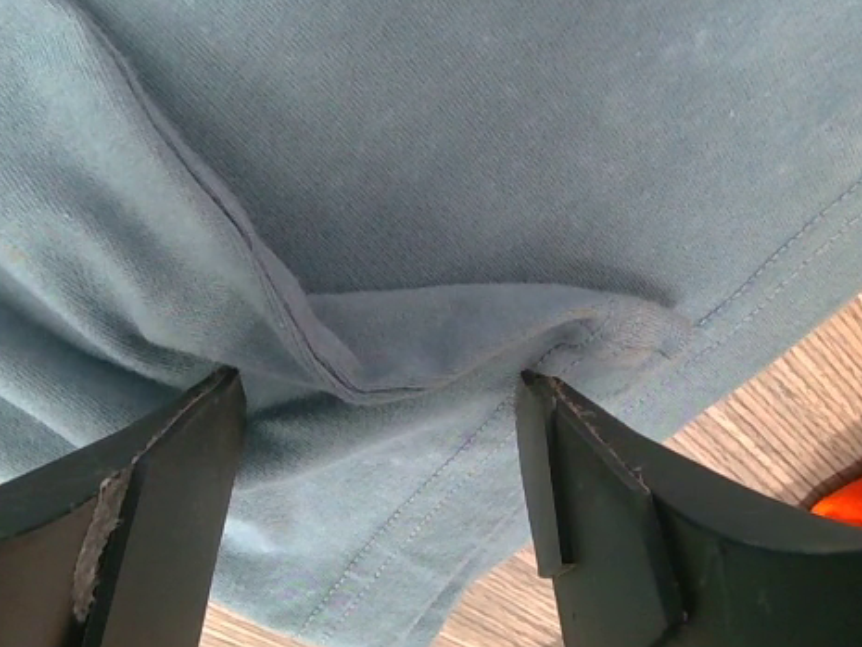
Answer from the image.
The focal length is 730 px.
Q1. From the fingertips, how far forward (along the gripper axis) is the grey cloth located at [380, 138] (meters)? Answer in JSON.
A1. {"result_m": 0.018}

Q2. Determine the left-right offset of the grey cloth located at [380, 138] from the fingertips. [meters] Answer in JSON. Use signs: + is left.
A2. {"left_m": -0.001}

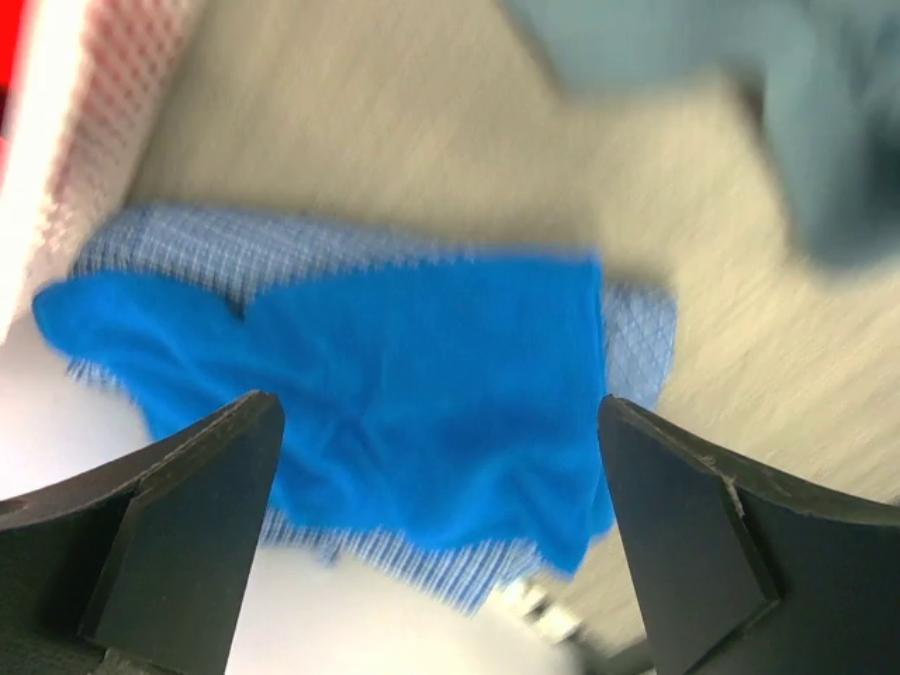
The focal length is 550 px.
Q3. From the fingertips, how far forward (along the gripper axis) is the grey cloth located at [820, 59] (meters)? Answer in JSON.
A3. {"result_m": 0.113}

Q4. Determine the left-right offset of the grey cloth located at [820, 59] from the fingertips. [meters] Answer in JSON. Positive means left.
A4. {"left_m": -0.132}

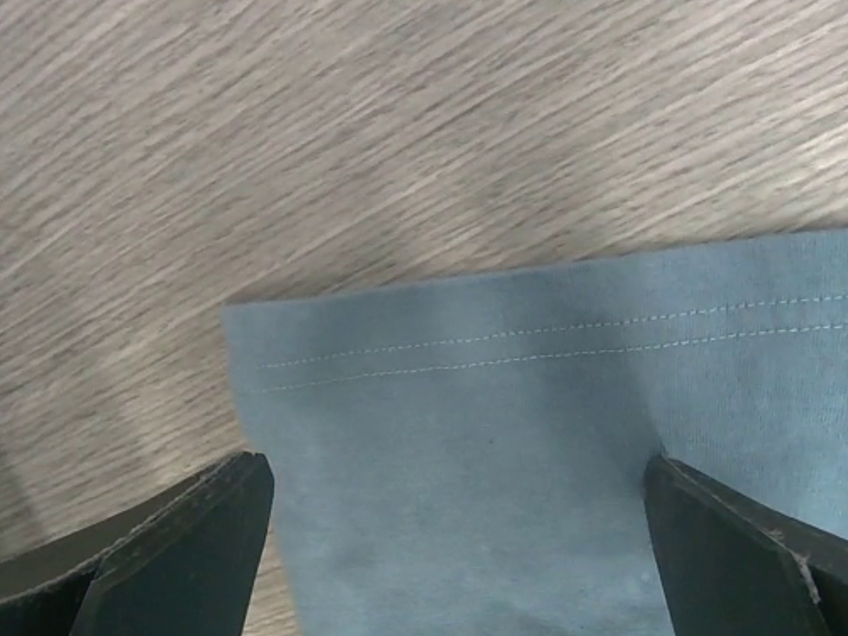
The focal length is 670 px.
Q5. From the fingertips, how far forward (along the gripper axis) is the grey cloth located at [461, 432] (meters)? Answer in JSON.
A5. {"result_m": 0.014}

